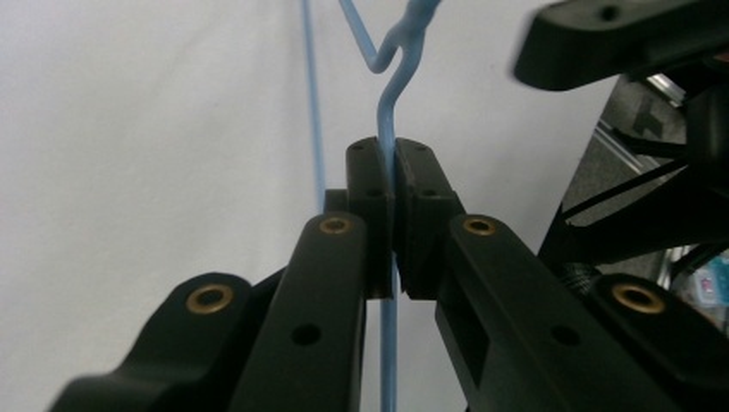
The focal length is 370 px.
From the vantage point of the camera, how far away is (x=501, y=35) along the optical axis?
319 millimetres

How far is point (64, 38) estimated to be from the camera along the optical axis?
210 mm

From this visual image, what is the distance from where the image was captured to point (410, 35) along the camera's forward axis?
9.8cm

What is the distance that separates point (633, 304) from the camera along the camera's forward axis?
0.062 metres

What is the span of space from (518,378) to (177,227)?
19.3 cm

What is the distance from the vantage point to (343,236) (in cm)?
7.8

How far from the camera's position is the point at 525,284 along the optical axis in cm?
6.4

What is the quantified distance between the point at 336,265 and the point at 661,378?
0.052 metres

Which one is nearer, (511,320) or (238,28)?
(511,320)

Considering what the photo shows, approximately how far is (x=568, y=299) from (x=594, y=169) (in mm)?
1594

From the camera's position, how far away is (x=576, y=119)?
32.1 cm

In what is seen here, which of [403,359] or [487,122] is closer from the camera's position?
[403,359]

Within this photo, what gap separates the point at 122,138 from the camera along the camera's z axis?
0.205m

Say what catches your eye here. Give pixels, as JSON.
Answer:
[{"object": "hanger wire", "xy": [385, 121]}]

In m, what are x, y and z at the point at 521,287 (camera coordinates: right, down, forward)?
(0.027, 0.014, 0.063)

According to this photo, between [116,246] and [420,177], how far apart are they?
0.566 feet

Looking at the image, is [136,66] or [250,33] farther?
[250,33]

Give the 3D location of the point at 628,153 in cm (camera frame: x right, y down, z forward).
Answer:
(106.0, -21.2, 148.8)
